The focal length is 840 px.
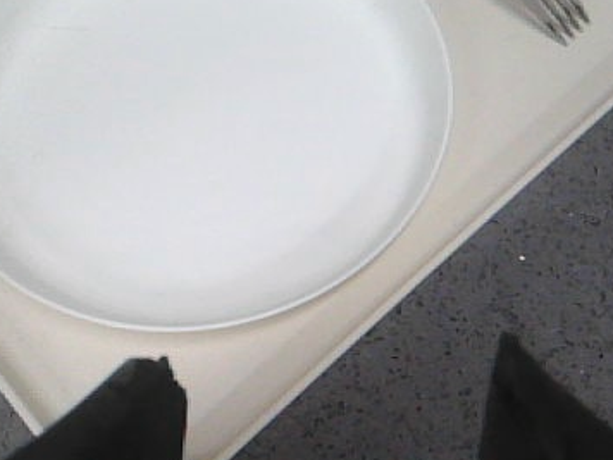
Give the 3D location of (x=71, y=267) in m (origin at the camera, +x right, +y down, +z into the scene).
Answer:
(-0.080, 0.013, 0.291)

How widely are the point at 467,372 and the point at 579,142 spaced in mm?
100

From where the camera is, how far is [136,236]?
0.974 ft

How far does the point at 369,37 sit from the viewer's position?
0.33 m

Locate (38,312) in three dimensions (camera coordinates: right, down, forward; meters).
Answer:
(-0.090, 0.028, 0.287)

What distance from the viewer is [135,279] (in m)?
0.29

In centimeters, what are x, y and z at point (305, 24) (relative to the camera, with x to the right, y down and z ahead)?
(0.0, -8.1, 33.3)

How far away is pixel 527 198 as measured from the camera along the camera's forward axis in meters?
0.30

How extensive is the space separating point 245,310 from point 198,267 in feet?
0.08

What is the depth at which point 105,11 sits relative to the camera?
34.0cm

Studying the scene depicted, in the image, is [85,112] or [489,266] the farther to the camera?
[85,112]

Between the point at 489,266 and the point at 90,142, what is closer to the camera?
the point at 489,266

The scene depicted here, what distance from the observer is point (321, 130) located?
1.025 ft

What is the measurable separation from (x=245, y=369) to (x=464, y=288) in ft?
0.26

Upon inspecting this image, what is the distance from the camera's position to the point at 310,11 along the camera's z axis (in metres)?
0.34

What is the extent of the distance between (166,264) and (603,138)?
166 millimetres

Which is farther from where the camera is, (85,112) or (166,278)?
(85,112)

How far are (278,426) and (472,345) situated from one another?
69 millimetres

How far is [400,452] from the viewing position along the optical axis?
0.870 feet

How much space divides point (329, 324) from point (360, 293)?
1.5 cm

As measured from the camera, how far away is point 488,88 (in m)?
0.32
